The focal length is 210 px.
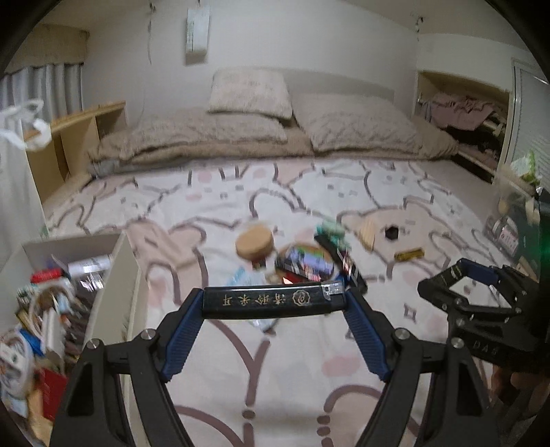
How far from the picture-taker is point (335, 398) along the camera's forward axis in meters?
0.172

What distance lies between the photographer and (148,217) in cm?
44.3

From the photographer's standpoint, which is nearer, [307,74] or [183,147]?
[183,147]

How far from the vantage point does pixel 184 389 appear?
0.177 m

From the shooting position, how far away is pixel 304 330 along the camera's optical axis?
0.816 feet

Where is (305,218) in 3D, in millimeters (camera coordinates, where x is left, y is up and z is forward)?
(-69, 36, 445)

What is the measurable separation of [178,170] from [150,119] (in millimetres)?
315

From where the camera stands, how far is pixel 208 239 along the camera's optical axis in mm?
399

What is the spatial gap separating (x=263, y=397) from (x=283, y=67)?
1315mm

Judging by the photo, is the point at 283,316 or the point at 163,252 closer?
the point at 283,316

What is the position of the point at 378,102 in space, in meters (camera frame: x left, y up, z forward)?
(-0.592, 0.743, 0.902)

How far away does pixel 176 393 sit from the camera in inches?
6.73

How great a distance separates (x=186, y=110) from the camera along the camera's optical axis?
0.794 m

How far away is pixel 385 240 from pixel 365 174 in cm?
34.9

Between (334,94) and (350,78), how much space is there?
26.7 centimetres

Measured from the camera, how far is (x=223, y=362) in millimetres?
212

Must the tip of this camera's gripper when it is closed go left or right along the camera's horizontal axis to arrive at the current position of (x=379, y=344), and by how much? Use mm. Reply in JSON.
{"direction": "right", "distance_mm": 42}

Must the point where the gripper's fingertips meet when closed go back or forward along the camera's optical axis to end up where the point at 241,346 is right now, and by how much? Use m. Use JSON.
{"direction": "forward", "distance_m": 0.101}

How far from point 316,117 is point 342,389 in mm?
954

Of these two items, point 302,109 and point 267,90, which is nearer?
point 267,90

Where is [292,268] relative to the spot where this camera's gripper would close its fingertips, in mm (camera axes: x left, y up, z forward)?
(-30, -14, 180)

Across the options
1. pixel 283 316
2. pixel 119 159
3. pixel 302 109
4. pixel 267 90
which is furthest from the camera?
pixel 302 109

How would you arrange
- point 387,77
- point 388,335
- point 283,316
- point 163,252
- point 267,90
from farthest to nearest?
point 387,77 > point 267,90 > point 163,252 > point 283,316 > point 388,335

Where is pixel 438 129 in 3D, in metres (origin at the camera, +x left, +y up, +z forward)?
(-1.068, 0.683, 0.909)

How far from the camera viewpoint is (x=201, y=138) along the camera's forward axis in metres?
0.693

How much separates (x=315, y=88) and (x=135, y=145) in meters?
1.000

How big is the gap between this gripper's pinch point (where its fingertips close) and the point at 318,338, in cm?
15.3
